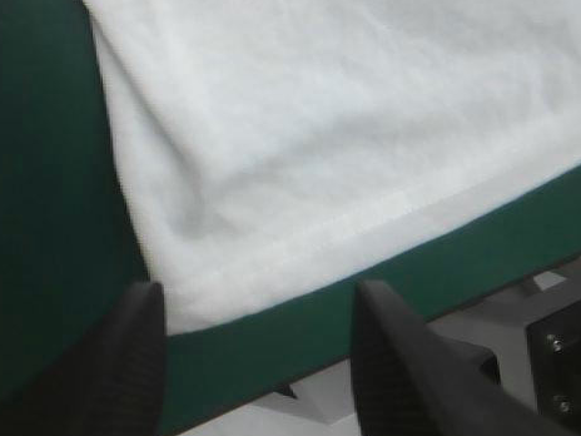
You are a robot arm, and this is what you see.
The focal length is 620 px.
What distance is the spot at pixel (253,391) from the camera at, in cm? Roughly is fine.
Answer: 22 centimetres
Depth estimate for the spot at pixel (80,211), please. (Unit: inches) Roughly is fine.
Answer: 7 inches
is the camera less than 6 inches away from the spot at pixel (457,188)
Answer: no
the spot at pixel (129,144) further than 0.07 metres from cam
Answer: yes
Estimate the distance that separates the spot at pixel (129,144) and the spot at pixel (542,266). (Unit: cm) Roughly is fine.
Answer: 16 centimetres
